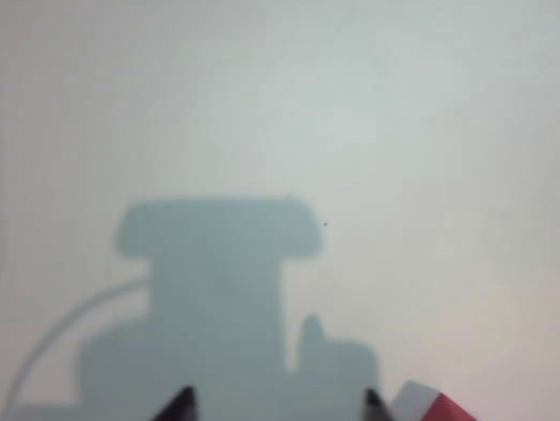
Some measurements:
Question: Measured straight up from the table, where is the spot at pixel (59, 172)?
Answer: Approximately 0 centimeters

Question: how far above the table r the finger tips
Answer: Approximately 10 centimeters

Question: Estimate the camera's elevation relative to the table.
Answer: Approximately 20 centimeters

